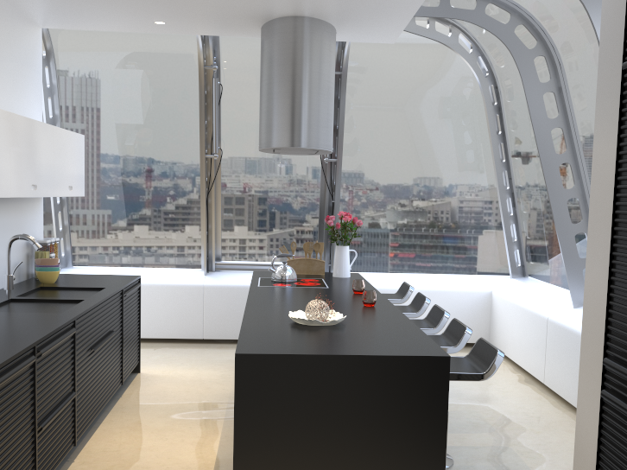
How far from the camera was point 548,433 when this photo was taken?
5.20 meters

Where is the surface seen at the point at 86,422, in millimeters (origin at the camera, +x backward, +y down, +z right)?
(-4743, 1162, -1408)

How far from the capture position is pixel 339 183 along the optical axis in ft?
26.9

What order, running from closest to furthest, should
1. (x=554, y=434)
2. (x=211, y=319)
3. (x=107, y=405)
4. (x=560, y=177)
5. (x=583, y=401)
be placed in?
(x=583, y=401) < (x=554, y=434) < (x=107, y=405) < (x=560, y=177) < (x=211, y=319)

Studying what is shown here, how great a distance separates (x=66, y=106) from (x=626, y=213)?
21.0 feet

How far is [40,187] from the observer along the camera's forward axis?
5316 mm

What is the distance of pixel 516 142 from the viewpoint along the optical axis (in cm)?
777

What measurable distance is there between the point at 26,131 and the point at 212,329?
3.51 meters

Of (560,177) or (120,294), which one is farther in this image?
(560,177)

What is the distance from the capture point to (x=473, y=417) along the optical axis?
5533 mm

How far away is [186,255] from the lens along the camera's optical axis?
8.43 m

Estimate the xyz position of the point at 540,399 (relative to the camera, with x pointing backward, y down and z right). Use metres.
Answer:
(-6.09, 1.33, 1.83)

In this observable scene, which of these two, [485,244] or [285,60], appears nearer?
[285,60]

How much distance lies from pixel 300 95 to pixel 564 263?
2587 millimetres

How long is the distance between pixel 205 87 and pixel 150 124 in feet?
2.45

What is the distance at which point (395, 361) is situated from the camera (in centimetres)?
355

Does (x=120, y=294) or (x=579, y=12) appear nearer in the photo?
(x=579, y=12)

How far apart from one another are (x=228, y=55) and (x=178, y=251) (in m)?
2.18

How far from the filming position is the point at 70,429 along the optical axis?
4.37 meters

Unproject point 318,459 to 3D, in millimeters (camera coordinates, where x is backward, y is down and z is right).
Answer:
(-3550, 1052, 22)

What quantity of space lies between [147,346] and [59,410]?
12.4ft

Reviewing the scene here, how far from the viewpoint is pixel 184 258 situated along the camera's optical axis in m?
8.44

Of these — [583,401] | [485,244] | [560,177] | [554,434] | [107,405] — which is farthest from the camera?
[485,244]
